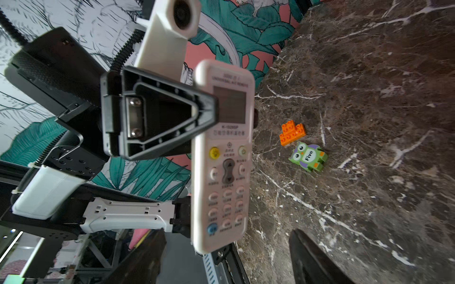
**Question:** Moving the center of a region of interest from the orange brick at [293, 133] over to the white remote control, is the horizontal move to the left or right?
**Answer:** left

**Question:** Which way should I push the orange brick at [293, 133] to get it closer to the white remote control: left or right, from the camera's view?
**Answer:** left

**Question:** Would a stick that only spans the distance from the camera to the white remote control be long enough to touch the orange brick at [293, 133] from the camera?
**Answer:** no

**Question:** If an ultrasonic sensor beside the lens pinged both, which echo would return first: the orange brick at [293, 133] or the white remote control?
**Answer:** the white remote control

